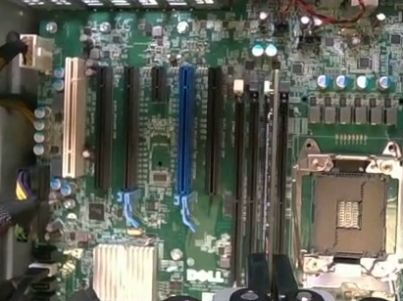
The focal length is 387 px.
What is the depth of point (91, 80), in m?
0.29
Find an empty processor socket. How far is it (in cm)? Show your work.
Location: (348, 209)
Edge pixels: (347, 255), (350, 175)
Size in the image = √((350 - 347)² + (255 - 175)²) = 80 px
Real size ≈ 5.6 cm
Depth = focal length · real size / size in the image = 387 · 5.6 / 80 = 27.1 cm
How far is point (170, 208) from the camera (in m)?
0.28
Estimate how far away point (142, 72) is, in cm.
28.4
